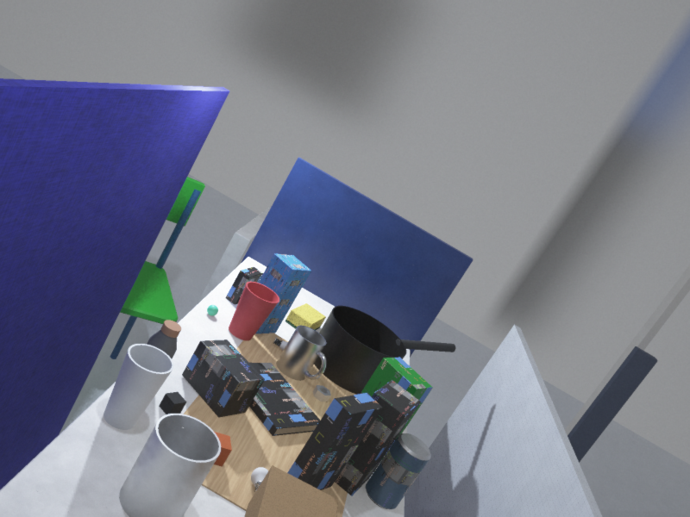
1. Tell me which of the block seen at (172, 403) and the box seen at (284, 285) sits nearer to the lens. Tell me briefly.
The block sits closer.
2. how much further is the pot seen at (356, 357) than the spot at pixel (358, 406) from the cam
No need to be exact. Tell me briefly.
That's about 41 cm.
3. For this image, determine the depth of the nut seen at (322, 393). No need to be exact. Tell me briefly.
Maybe 137 cm.
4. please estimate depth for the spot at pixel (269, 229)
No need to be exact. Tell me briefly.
189 cm or so.
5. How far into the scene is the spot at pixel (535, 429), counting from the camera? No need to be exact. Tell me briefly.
I'd say 140 cm.
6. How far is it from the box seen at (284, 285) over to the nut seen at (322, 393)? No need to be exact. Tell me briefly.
The distance is about 25 cm.
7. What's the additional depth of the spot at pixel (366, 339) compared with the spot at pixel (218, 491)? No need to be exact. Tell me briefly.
The spot at pixel (366, 339) is 68 cm farther back.
